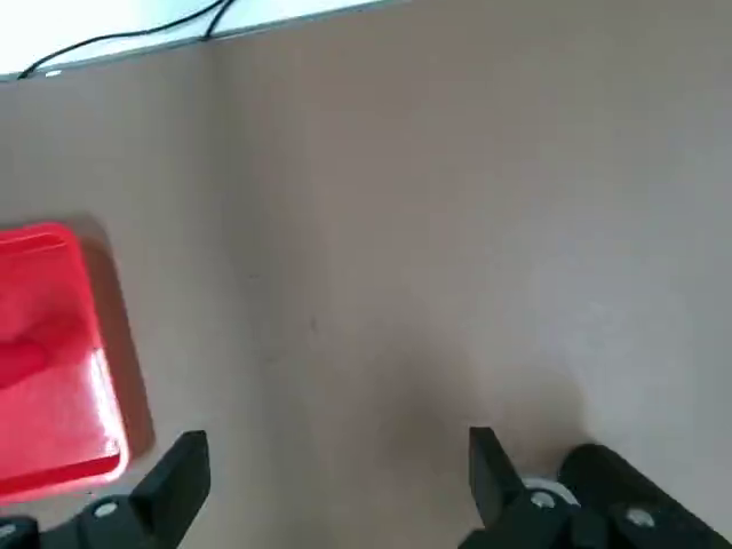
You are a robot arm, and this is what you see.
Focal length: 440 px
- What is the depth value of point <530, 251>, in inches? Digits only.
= 22.5
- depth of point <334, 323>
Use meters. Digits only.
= 0.574
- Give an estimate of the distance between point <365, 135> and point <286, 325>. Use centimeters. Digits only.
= 26.4
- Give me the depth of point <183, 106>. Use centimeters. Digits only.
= 56.3
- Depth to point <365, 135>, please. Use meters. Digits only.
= 0.565
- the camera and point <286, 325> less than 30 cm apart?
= no
